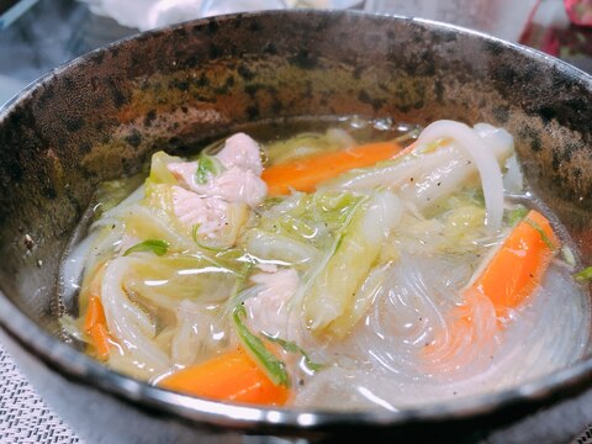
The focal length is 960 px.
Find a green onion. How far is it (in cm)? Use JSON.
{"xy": [259, 350], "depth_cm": 20.4}
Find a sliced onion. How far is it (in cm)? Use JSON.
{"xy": [479, 159], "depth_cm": 25.5}
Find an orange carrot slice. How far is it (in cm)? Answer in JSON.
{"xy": [497, 289], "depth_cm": 22.7}
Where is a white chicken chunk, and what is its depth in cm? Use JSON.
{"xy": [232, 175], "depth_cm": 26.0}
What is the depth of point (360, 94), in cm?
29.6
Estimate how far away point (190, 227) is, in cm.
24.0
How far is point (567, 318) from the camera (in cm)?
22.7
